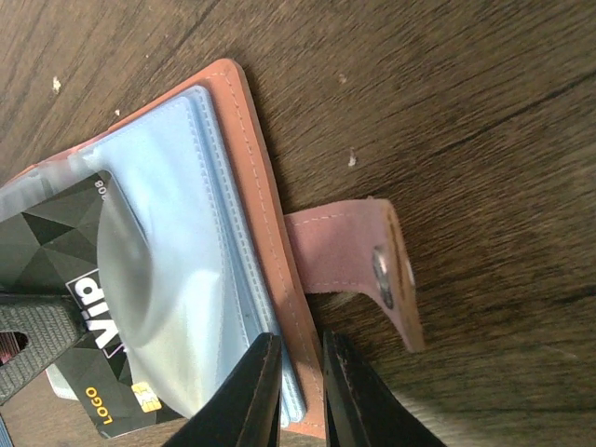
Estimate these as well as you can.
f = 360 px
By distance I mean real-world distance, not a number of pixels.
measured distance the point at (x=355, y=69) to the point at (x=453, y=309) - 2.2 inches
the point at (x=516, y=89) or the point at (x=173, y=298) farther away - The point at (x=173, y=298)
camera range to the point at (x=66, y=171) - 4.8 inches
